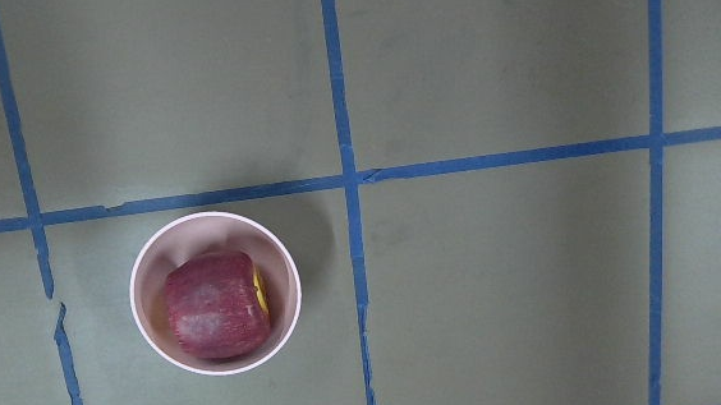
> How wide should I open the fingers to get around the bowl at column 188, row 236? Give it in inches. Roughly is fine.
That'd be about 5 inches.
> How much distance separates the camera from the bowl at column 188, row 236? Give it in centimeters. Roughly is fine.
The bowl at column 188, row 236 sits about 46 centimeters away.
